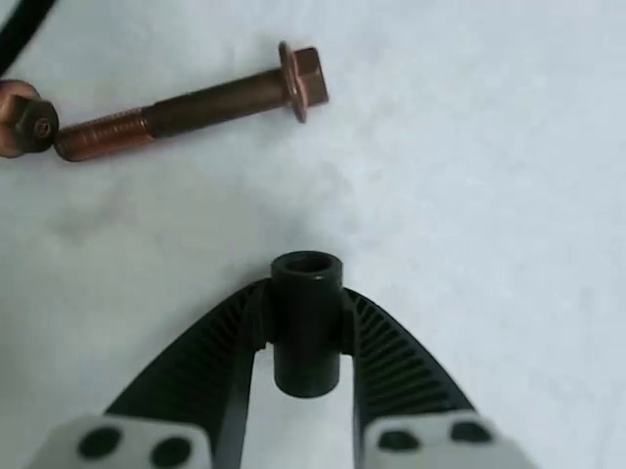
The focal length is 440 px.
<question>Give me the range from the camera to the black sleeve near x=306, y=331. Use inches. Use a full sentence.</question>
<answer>The z-distance from the camera to the black sleeve near x=306, y=331 is 4.6 inches.</answer>
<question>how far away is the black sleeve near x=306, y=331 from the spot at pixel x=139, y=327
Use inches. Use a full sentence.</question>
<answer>The estimated distance from the black sleeve near x=306, y=331 to the spot at pixel x=139, y=327 is 2.0 inches.</answer>
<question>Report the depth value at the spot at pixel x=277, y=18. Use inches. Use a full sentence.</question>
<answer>The picture puts the spot at pixel x=277, y=18 at a depth of 4.9 inches.</answer>
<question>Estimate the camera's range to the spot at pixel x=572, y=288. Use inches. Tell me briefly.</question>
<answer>The depth of the spot at pixel x=572, y=288 is 5.1 inches.</answer>
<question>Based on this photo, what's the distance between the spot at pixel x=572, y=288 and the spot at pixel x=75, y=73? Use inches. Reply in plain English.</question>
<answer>Straight-line distance, the spot at pixel x=572, y=288 to the spot at pixel x=75, y=73: 6.1 inches.</answer>
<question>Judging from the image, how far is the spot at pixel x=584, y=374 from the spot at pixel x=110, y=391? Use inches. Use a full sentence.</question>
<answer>The spot at pixel x=584, y=374 and the spot at pixel x=110, y=391 sit about 5.6 inches from each other.</answer>
